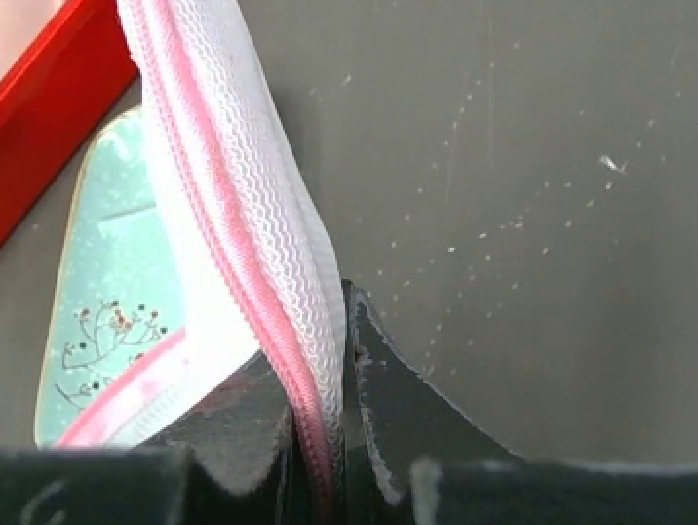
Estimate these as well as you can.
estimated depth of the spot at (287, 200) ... 0.093 meters
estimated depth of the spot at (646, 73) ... 0.347 meters
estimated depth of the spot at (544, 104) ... 0.366 meters
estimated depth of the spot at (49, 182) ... 0.517 meters
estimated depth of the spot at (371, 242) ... 0.383 meters
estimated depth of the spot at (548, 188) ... 0.350 meters
